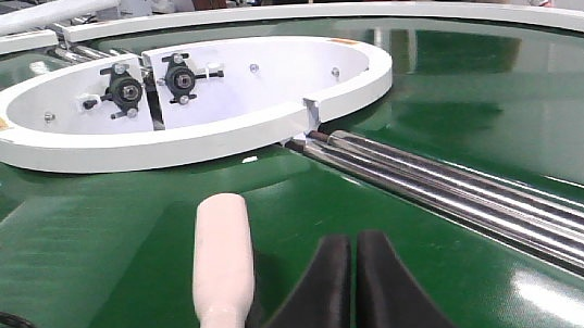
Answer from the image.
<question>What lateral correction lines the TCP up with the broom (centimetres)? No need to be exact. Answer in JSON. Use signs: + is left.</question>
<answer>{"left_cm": 7}</answer>
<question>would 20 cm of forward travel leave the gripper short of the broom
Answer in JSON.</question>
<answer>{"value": false}</answer>
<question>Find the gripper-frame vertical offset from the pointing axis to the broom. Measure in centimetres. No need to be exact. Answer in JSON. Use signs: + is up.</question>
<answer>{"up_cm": -12}</answer>
